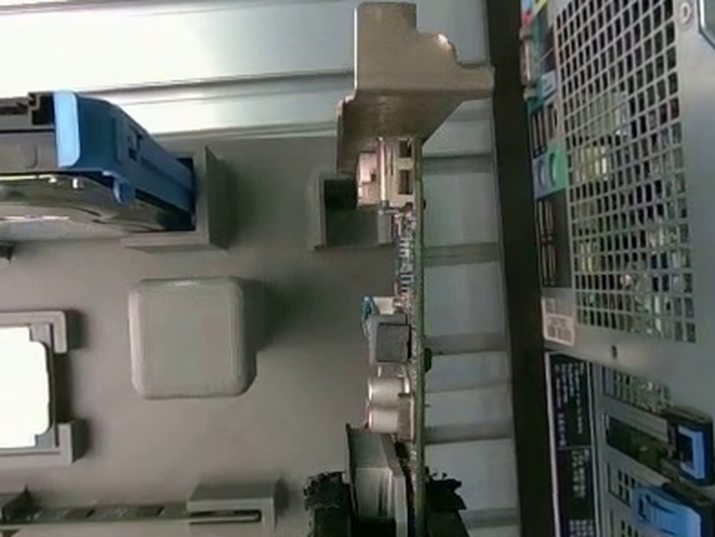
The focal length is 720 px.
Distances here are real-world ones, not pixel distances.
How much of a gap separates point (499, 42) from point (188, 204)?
0.477 feet

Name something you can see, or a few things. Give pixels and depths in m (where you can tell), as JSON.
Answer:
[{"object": "open computer case", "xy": [635, 217], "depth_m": 0.208}, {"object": "grey parts holder", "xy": [253, 454], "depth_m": 0.310}, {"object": "silver bracket", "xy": [392, 79]}, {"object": "gpu", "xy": [402, 290]}]

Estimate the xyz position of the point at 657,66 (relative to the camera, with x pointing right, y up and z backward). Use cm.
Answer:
(7.8, 5.3, -19.0)

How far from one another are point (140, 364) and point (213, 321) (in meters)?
0.020

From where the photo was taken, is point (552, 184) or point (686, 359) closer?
point (686, 359)

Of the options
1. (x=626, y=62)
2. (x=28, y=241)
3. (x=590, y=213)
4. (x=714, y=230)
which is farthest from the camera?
(x=28, y=241)

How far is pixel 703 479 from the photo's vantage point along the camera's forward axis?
172mm

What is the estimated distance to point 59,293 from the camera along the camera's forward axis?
1.012 feet

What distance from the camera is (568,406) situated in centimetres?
30.2

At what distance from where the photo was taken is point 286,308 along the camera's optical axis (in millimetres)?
312

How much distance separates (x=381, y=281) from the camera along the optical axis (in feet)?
1.028

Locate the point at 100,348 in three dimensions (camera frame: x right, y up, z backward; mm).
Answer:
(-112, -35, -308)

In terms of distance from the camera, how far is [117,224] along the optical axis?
0.240 metres

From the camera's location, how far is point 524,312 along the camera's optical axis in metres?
0.302

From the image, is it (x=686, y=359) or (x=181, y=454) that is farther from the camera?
(x=181, y=454)

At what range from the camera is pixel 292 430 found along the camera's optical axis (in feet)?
1.020

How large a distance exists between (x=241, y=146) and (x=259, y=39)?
0.049 meters

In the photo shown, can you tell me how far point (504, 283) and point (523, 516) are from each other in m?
0.100
